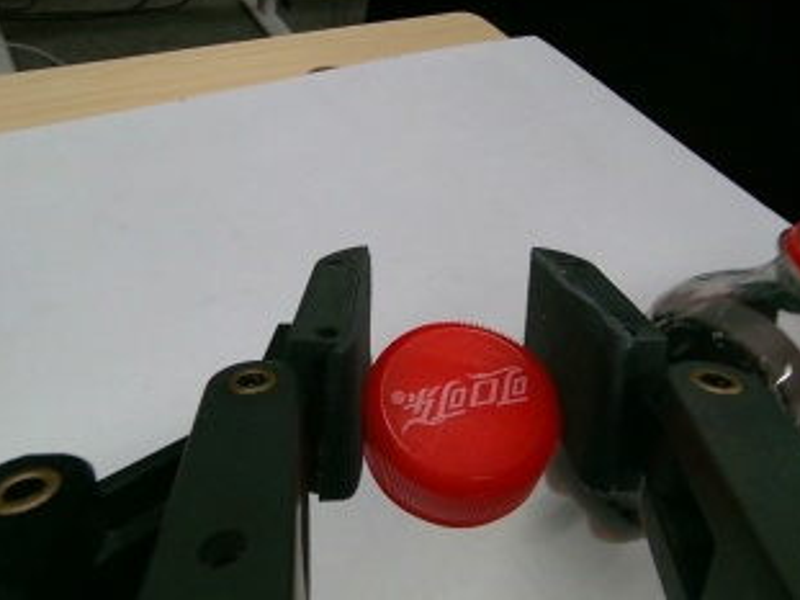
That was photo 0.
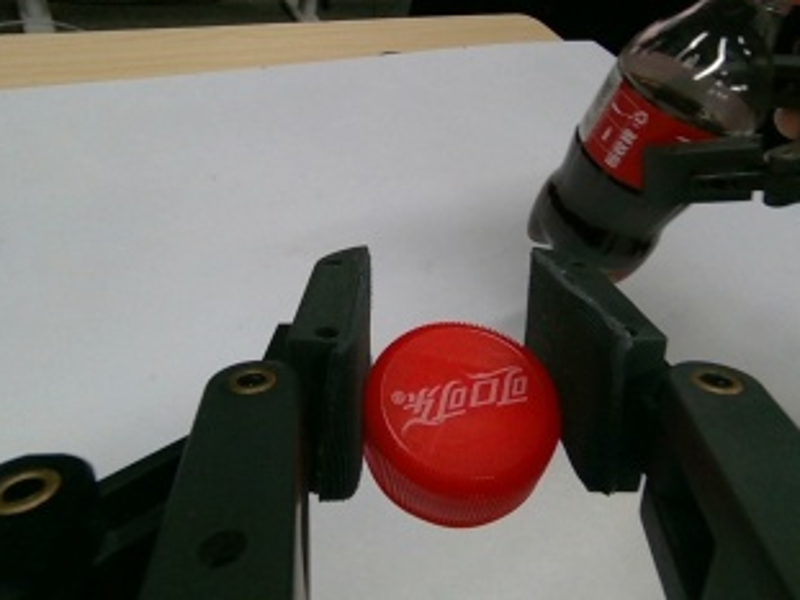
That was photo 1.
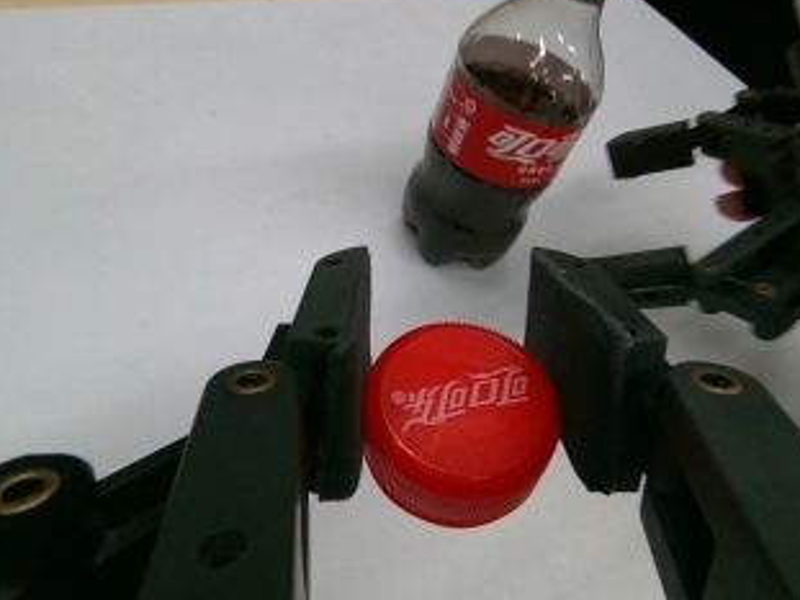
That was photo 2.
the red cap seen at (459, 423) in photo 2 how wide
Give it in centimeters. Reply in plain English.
Close to 3.0 cm.
